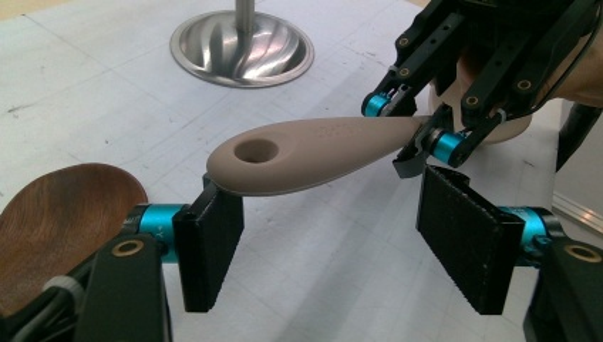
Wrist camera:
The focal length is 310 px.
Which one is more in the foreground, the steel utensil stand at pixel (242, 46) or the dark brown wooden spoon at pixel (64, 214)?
the dark brown wooden spoon
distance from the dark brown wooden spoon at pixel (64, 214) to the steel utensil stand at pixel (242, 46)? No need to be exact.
22 centimetres
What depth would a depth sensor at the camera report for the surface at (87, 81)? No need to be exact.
26 centimetres
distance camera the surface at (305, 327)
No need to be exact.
17 centimetres
